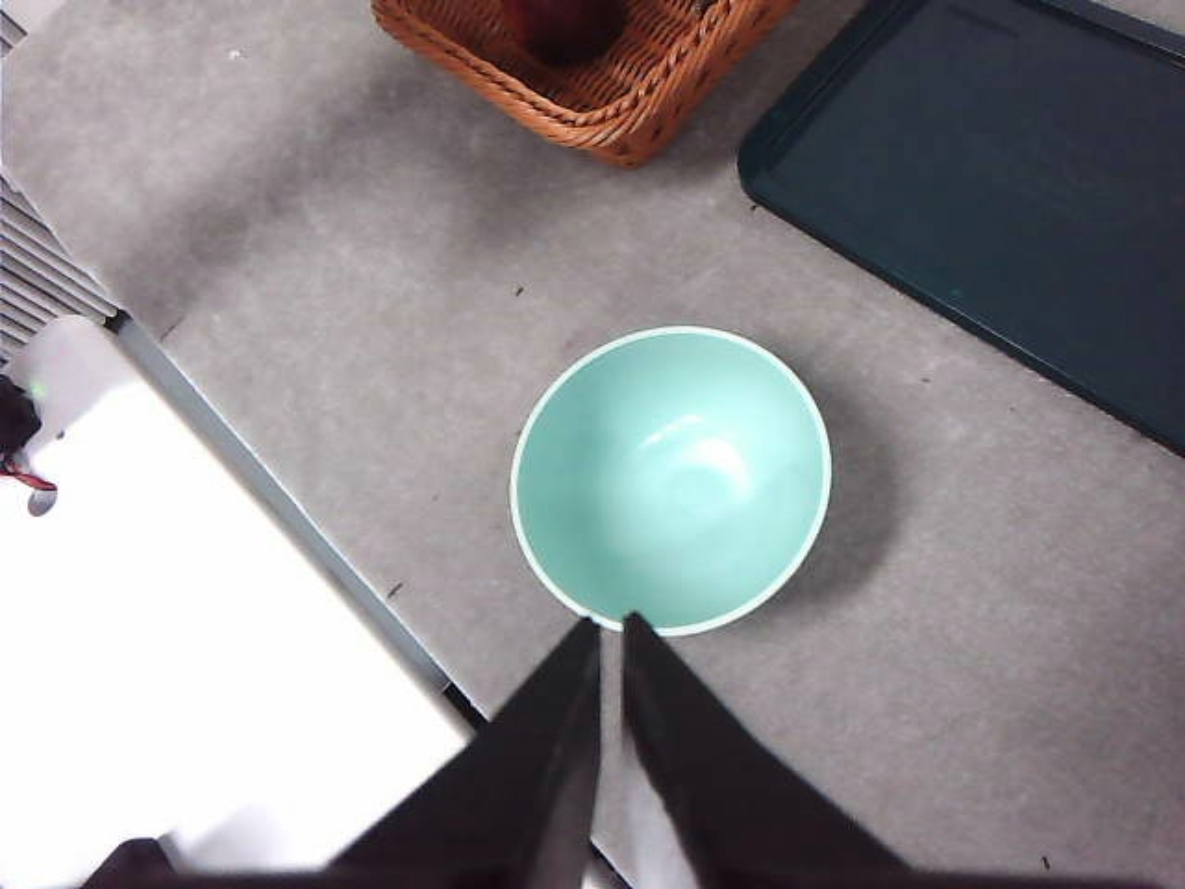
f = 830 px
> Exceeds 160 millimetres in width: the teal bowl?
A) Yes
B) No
B
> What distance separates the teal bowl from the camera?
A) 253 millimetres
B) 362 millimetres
B
